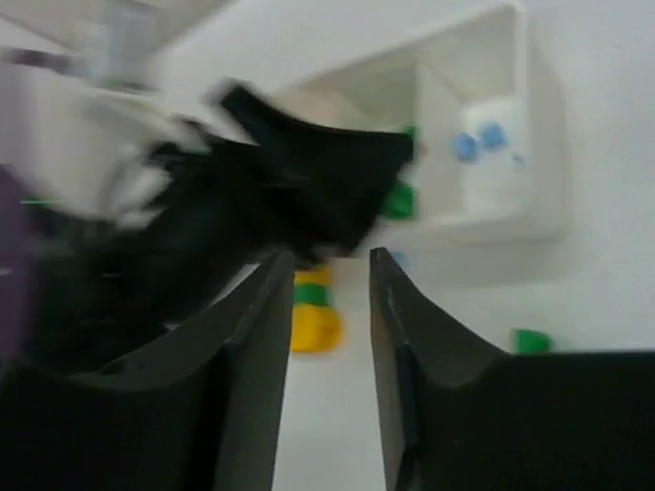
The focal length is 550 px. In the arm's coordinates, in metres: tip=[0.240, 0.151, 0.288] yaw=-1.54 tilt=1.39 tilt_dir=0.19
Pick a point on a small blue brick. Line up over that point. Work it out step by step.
Small blue brick: at (464, 146)
Going straight down, the gripper lands at: (639, 362)
Offset right in the picture ≈ -0.082 m
Offset up in the picture ≈ 0.170 m
Picture right, in the arm's axes = (cos(yaw), sin(yaw)) = (cos(-1.54), sin(-1.54)) = (0.031, -1.000)
Picture up, in the arm's axes = (-sin(yaw), cos(yaw)) = (1.000, 0.031)
Move = offset right × picture right + offset up × picture up = -0.082 × (0.031, -1.000) + 0.170 × (1.000, 0.031) = (0.167, 0.087) m
Target = tip + move = (0.240, 0.151) + (0.167, 0.087) = (0.407, 0.238) m
Length of the move = √(0.167² + 0.087²) = 0.188 m
Lined up already (within 0.02 m)? 0.188 ≥ 0.02, so no
